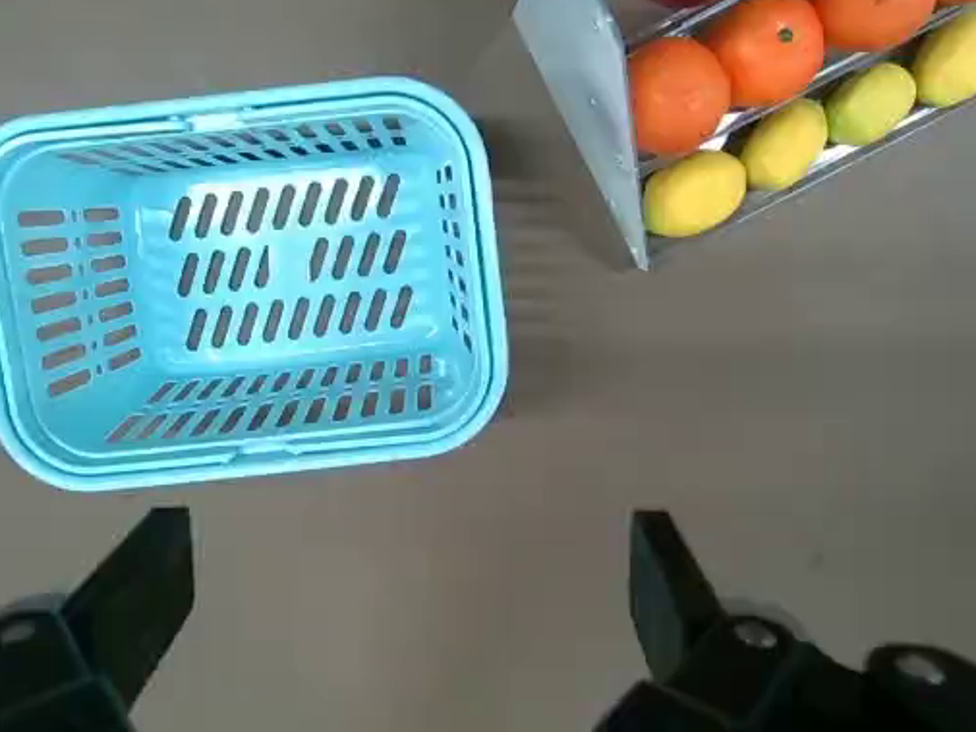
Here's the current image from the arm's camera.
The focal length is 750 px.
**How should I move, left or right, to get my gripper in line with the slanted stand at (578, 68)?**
Right

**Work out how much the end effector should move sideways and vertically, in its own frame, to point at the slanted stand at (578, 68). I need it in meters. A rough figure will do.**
Right 0.08 meters; up 0.15 meters

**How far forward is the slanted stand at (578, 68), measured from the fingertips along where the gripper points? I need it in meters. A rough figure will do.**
0.37 meters

